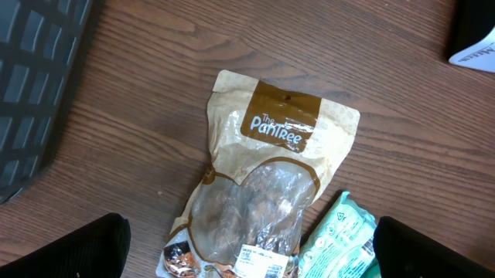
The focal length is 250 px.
In this photo, the way the white label near 260,263 must go, left or right, to reach the teal packet near 337,252 is right.
To avoid the brown Pantree pouch near 282,131, the gripper should sidestep left.
The vertical direction in the picture that takes the brown Pantree pouch near 282,131 to the white label near 260,263 is down.
Vertical direction of the teal packet near 337,252 from the brown Pantree pouch near 282,131 in the frame: down
